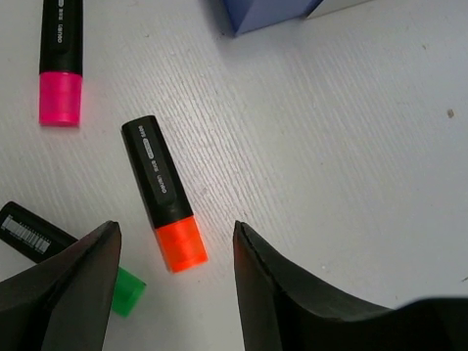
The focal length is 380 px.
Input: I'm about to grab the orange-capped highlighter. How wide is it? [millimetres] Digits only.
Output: 27
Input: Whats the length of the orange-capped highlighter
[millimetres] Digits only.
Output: 103
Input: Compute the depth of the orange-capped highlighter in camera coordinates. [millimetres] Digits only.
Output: 251
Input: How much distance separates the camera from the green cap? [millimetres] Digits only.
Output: 247
